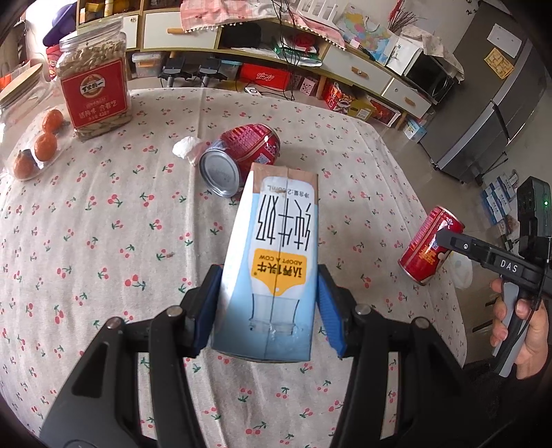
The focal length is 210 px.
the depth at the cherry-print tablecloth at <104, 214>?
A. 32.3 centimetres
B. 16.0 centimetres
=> B.
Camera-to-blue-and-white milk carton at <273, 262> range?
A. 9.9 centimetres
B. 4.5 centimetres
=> A.
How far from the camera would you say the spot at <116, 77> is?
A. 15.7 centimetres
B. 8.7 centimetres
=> A.
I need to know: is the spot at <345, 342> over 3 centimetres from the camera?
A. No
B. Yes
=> B.
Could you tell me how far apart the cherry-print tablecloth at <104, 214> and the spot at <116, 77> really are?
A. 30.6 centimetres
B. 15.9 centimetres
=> B.
